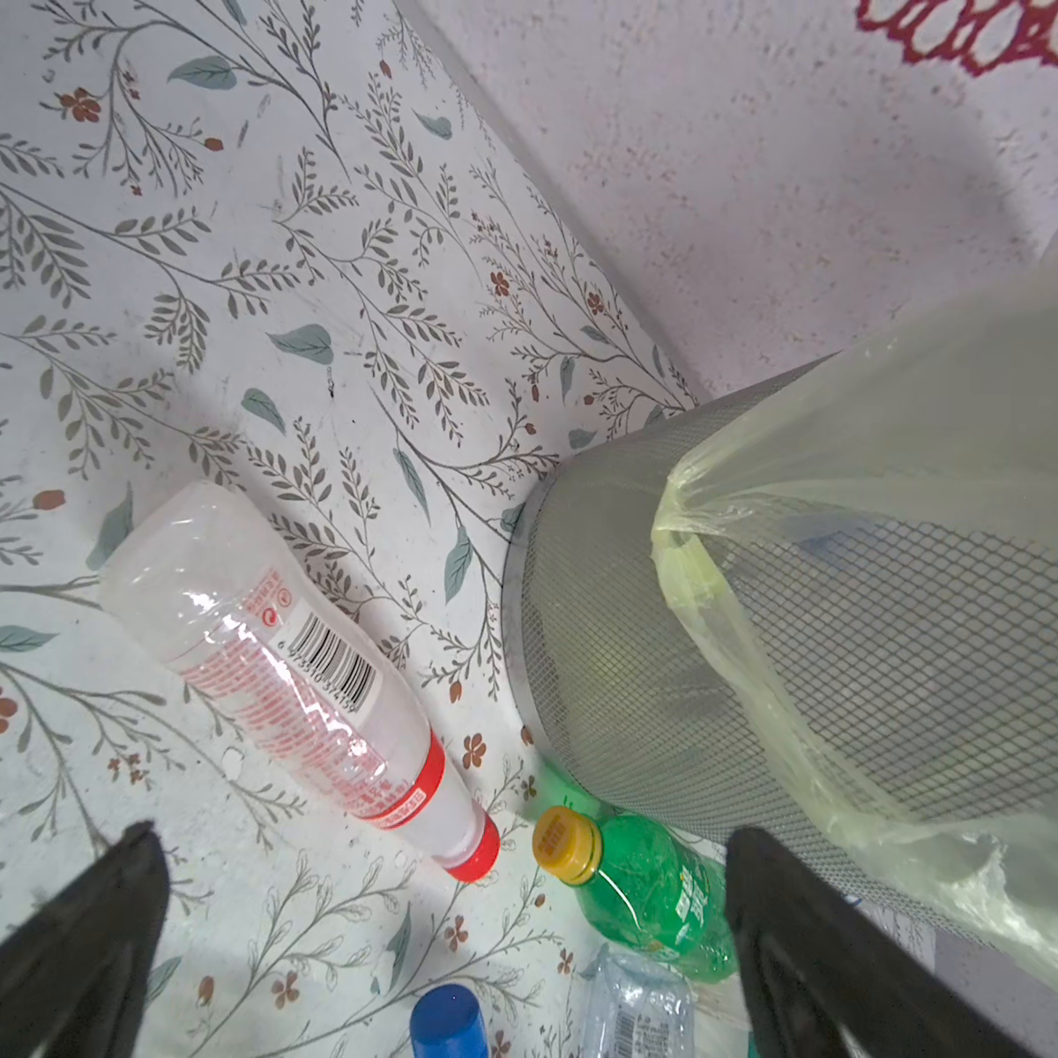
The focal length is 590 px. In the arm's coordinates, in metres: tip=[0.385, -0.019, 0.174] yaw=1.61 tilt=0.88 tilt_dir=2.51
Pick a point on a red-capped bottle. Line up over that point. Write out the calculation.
Red-capped bottle: pixel (297, 679)
Spot straight below the gripper: (198, 733)
Gap right in the image: about 0.016 m
Gap up in the image: about 0.020 m
Image right, in the arm's axes = (cos(yaw), sin(yaw)) = (cos(1.61), sin(1.61)) = (-0.039, 0.999)
Image up, in the arm's axes = (-sin(yaw), cos(yaw)) = (-0.999, -0.039)
Move = gap right * image right + gap up * image up = 0.016 * (-0.039, 0.999) + 0.020 * (-0.999, -0.039) = (-0.021, 0.015) m
Target = tip + move = (0.385, -0.019) + (-0.021, 0.015) = (0.364, -0.004) m
Distance to move = sqrt((-0.021)^2 + 0.015^2) = 0.026 m
Lined up already (within 0.02 m)? 0.026 >= 0.02, so no
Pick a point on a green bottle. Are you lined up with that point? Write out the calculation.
Green bottle: pixel (654, 889)
Spot straight below the gripper: (198, 733)
Gap right in the image: about 0.212 m
Gap up in the image: about -0.084 m
Image right, in the arm's axes = (cos(yaw), sin(yaw)) = (cos(1.61), sin(1.61)) = (-0.039, 0.999)
Image up, in the arm's axes = (-sin(yaw), cos(yaw)) = (-0.999, -0.039)
Move = gap right * image right + gap up * image up = 0.212 * (-0.039, 0.999) + (-0.084) * (-0.999, -0.039) = (0.076, 0.215) m
Target = tip + move = (0.385, -0.019) + (0.076, 0.215) = (0.461, 0.196) m
Distance to move = sqrt(0.076^2 + 0.215^2) = 0.228 m
Lined up (within 0.02 m)? 0.228 >= 0.02, so no
